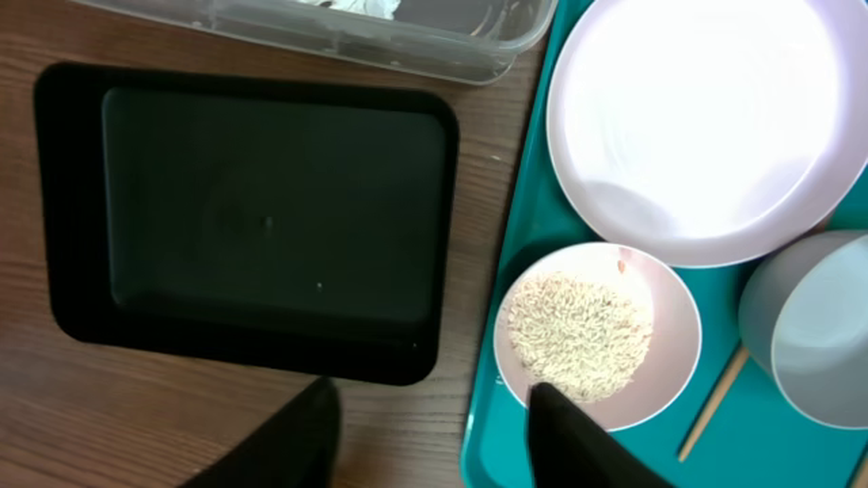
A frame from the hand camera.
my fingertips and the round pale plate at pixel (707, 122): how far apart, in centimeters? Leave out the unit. 27.0
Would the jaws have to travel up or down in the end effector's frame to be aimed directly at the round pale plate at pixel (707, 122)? up
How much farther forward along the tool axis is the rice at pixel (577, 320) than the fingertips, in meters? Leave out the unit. 0.171
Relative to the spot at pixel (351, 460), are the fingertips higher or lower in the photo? higher
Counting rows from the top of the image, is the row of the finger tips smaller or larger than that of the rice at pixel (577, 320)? larger
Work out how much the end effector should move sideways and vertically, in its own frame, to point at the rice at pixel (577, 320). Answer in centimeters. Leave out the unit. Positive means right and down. (9.5, 10.2)
